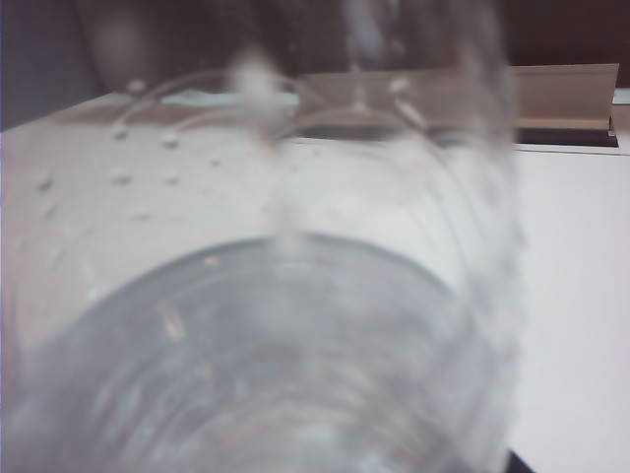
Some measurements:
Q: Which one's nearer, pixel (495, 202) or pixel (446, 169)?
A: Pixel (495, 202).
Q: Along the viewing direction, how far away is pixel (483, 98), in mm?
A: 527mm.
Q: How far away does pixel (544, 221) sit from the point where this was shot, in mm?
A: 321mm.
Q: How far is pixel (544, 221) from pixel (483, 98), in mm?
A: 257mm.
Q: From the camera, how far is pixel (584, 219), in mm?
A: 316mm.
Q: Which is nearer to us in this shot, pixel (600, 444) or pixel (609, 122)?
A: Pixel (600, 444).
